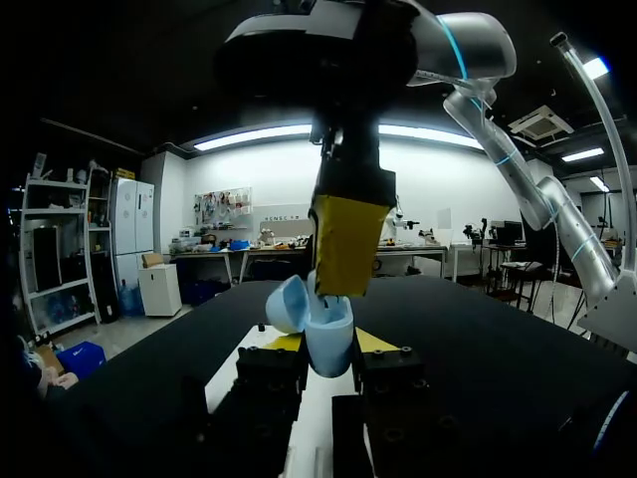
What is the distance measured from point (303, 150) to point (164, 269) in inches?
103.61

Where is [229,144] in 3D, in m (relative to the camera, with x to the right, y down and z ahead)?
(-1.814, -1.855, 3.017)

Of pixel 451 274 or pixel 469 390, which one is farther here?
pixel 451 274

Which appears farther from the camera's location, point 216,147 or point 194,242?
point 216,147

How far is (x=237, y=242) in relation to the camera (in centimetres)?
272.7

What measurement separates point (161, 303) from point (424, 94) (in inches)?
188.18

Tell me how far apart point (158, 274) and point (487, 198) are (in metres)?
5.206

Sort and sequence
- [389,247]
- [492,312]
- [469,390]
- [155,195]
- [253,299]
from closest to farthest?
[469,390] → [492,312] → [253,299] → [389,247] → [155,195]

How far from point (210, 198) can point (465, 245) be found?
4.076 m

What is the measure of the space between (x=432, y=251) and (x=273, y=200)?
236.2 cm

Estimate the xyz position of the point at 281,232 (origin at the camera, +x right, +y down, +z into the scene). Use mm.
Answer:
(-770, -272, 3051)

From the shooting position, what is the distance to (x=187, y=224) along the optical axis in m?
3.097

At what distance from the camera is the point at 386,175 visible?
7.2cm

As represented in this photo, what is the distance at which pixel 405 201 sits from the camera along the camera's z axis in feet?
10.059

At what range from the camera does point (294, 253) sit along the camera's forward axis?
2475mm

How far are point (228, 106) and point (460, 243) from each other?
13.670 feet

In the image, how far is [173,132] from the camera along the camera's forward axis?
249.0cm

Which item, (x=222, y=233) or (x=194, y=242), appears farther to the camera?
(x=222, y=233)

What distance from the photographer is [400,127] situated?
2.512m

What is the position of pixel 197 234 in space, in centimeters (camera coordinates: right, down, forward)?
(-232.4, -28.1, 306.2)

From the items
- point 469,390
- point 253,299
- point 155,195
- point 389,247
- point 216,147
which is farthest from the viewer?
point 216,147

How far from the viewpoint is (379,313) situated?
1.278 feet

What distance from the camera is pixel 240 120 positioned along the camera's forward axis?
2582 millimetres
